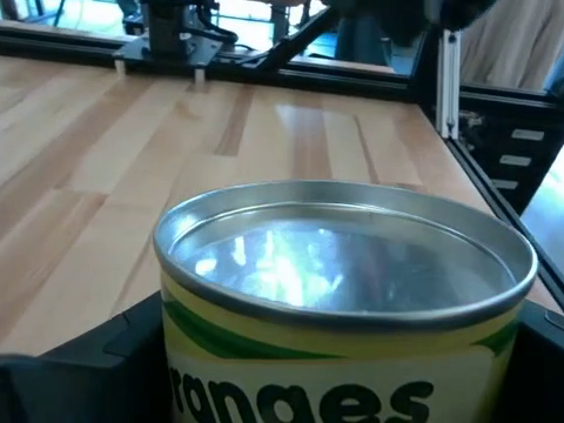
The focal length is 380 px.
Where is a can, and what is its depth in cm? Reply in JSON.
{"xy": [329, 334], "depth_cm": 5.2}
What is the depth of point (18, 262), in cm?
22.6
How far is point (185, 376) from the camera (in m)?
0.066
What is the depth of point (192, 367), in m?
0.063
